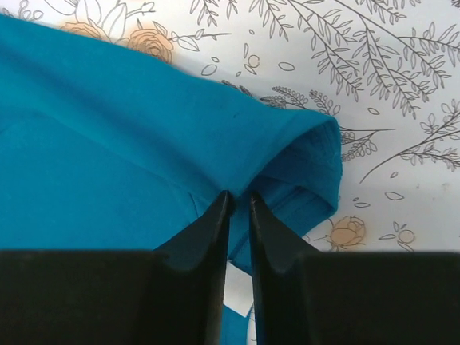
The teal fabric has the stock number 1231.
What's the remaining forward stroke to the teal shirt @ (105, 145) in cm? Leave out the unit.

3.7

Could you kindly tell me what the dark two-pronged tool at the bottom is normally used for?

It is normally used for grasping and holding things.

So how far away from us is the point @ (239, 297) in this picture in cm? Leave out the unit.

19.0

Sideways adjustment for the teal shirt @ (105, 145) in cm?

7.6 left

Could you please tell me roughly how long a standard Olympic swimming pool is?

50 metres

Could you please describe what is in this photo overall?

A piece of teal fabric lies folded on a pale surface printed with leaves and flowers. Two dark gripper fingers reach in from the bottom of the view and meet at a fold of the fabric.

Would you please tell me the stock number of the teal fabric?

The stock number of the teal fabric is 1231.

